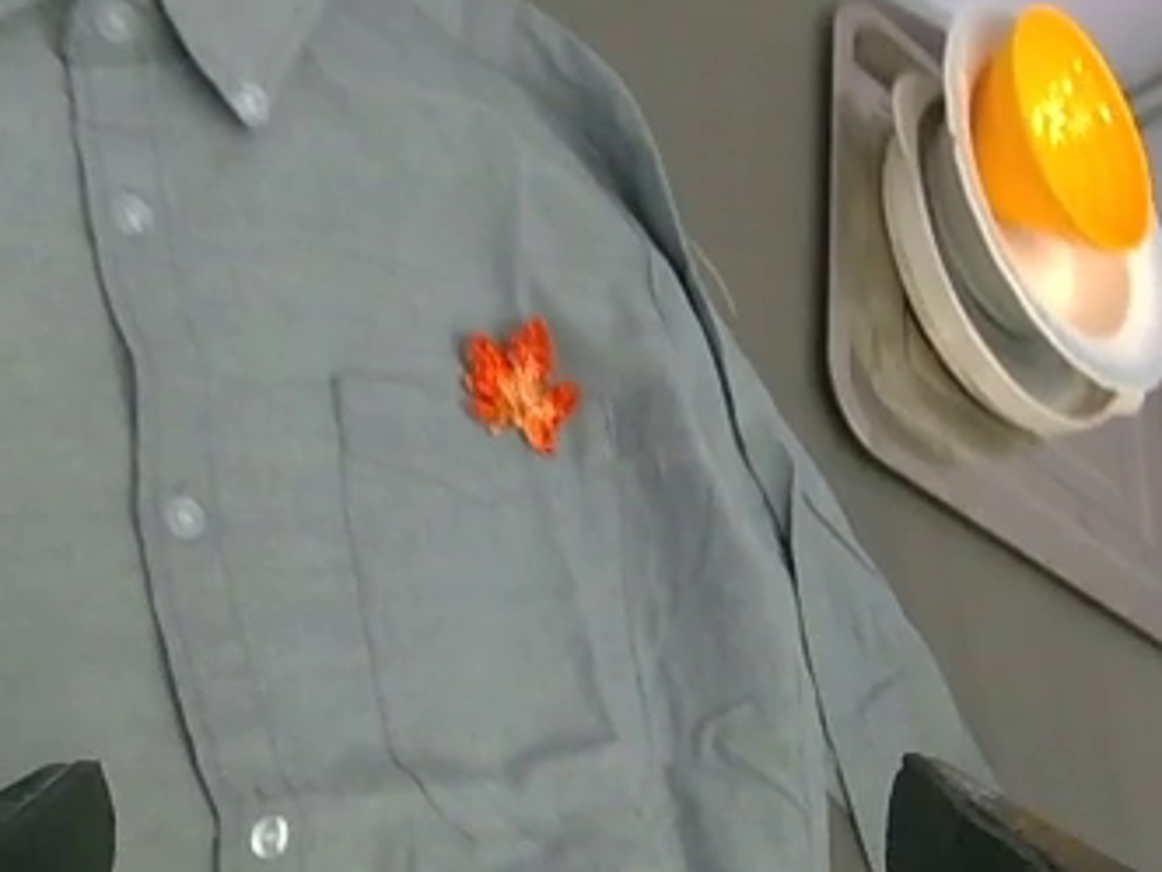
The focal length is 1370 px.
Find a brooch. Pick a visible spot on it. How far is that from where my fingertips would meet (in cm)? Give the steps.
Where the fingertips would meet: at (488, 791), depth ≈ 14.9 cm
Brooch: at (519, 393), depth ≈ 45.9 cm
Forward = object depth − fingertip depth = 45.9 − 14.9 = 31.0 cm
Right of the fingertips ≈ 1.2 cm
Down from the fingertips ≈ -9.3 cm
Total distance = √(forward² + right² + down²) = √(31.0² + 1.2² + (-9.3)²) = 32.4 cm
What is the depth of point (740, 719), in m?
0.481
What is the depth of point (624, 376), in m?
0.476
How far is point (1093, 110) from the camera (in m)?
0.681
